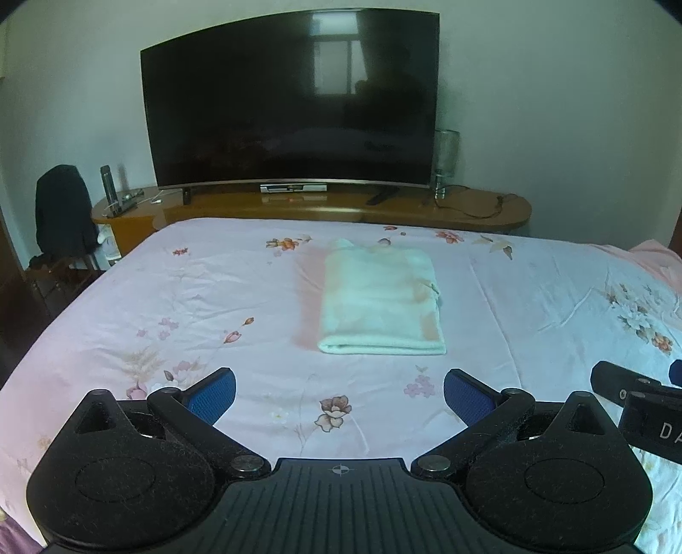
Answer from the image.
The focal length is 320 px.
Prompt: Would you say the spot at column 115, row 142 is behind the wooden console at column 316, row 207, depth-wise, from the camera's view?
Response: Yes

Prompt: Say whether the pink floral bed sheet at column 192, row 307 is located less than 9.5 inches from the camera that shot this.
Response: No

Prompt: Can you tell if the spot at column 452, row 52 is closer to the camera than the pale green garment at column 380, row 298?
Response: No

Prompt: Please tell me the depth of the large curved TV at column 290, row 102 as seen from the camera. Round it.
Response: About 41 inches from the camera.

Prompt: Estimate how far from the lens the spot at column 264, row 243 is. Round it.
Response: It's 28 inches away.

Prompt: At what distance from the camera does the spot at column 545, row 58 appear? Round it.
Response: Its depth is about 37 inches.

